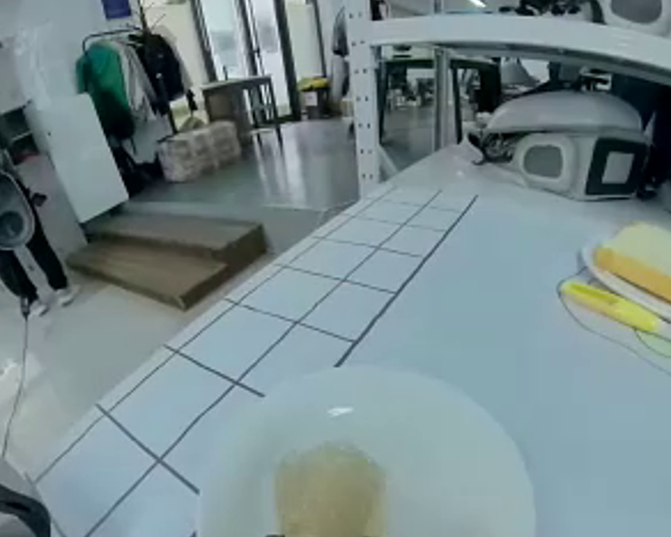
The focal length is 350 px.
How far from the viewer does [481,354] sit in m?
0.212

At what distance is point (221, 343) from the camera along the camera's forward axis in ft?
0.815

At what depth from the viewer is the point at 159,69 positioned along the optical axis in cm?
297.7

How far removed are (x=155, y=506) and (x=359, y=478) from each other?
12.4cm

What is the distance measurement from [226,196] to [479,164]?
179.9 centimetres

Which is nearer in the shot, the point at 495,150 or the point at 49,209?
the point at 495,150

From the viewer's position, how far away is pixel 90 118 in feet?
8.299

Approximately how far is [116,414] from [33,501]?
0.119 metres

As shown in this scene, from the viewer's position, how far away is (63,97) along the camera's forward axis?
2.336m

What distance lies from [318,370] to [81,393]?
66.51 inches

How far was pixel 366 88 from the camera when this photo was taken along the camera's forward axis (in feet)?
2.565

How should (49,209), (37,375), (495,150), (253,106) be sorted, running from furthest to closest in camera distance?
(253,106)
(49,209)
(37,375)
(495,150)

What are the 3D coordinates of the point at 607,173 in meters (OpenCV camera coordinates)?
(0.644, -0.266, 0.747)

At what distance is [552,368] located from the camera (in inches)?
7.67

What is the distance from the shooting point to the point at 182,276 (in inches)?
74.17

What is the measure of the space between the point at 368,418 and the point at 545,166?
0.859 meters

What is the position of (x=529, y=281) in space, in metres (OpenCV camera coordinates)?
(0.166, 0.004, 0.283)

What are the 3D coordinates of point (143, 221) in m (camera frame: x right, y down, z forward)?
(-1.448, -0.420, 2.531)

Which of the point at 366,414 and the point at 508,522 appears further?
the point at 366,414

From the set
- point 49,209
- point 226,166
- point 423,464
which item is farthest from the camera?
point 226,166

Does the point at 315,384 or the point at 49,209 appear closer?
the point at 315,384

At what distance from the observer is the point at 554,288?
271 millimetres

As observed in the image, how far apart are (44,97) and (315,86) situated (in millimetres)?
3468
